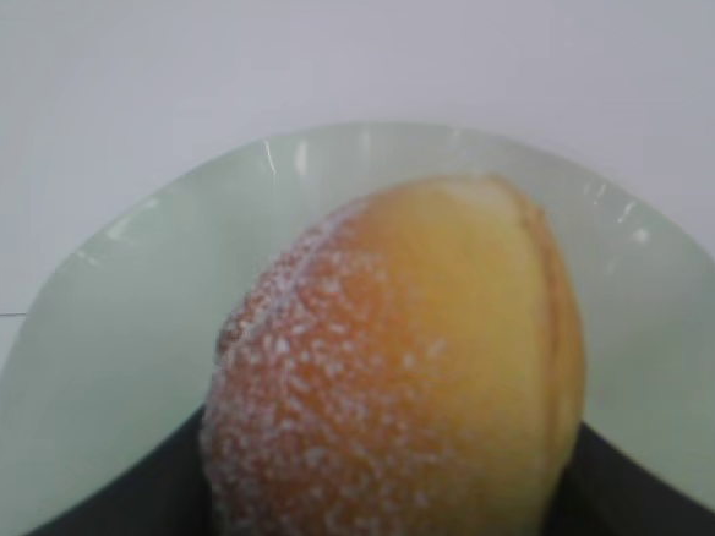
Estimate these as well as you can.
The surface at x=327, y=103 — depth?
approximately 282 millimetres
What's the camera depth reading for the surface at x=459, y=91?
approximately 287 millimetres
what is distance of the surface at x=388, y=111 to the camera
approximately 280 millimetres
